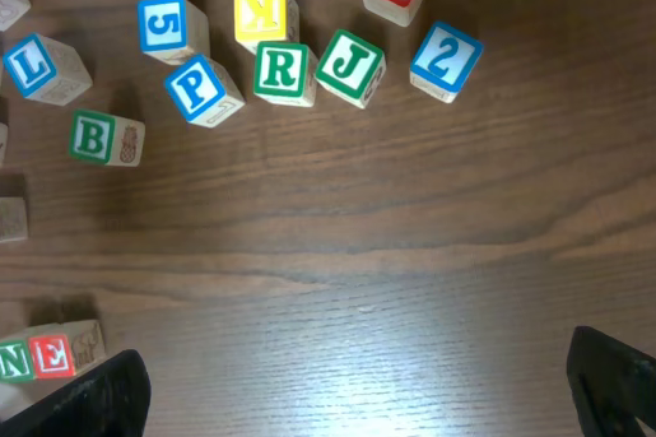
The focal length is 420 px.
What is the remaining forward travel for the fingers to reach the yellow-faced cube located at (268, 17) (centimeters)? 18.5
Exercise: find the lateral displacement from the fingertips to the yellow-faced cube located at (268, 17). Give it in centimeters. left: 4.4
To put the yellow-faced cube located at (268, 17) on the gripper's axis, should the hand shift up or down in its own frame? up
